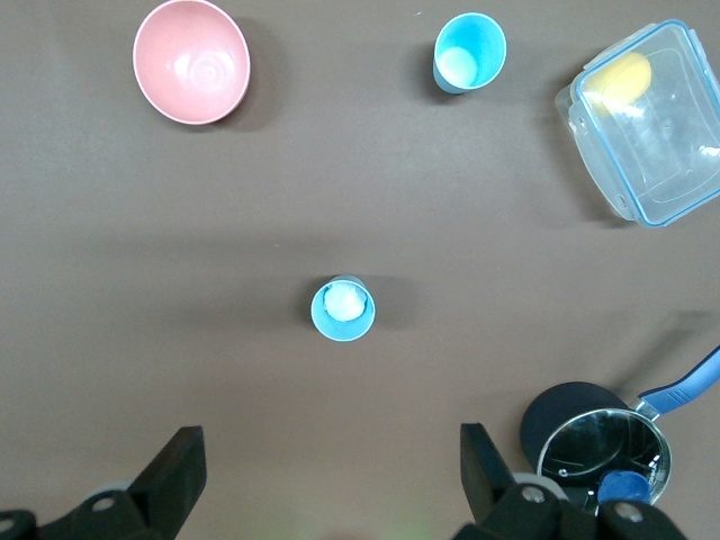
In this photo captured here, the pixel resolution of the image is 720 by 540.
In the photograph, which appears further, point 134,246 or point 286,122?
point 134,246

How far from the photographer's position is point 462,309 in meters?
0.602

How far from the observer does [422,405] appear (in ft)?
2.080

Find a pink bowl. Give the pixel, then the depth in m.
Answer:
(192, 62), 0.529 m

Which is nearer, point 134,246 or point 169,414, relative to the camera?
point 134,246

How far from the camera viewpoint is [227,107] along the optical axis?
1.724 feet

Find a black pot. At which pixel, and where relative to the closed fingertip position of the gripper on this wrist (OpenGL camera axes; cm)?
[596,451], offset (33.5, -19.0, -43.4)

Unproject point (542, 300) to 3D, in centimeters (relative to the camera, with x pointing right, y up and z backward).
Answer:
(24.8, -4.0, -59.7)

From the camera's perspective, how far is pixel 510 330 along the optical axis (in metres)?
0.607

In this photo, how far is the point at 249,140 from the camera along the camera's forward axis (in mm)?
559

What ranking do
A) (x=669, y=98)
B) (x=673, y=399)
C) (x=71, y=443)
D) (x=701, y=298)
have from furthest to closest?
(x=71, y=443), (x=701, y=298), (x=673, y=399), (x=669, y=98)

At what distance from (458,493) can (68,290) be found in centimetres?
64.5

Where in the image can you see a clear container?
[647,125]

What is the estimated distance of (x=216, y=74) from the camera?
53.4cm

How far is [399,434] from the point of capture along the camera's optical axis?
25.39 inches

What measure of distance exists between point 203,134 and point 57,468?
1.843 ft

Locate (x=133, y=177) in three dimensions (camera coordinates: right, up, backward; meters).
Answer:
(-0.303, 0.125, -0.571)

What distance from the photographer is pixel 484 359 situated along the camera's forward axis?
2.024ft

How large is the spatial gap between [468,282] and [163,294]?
422mm

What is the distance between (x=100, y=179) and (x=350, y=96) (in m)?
0.347
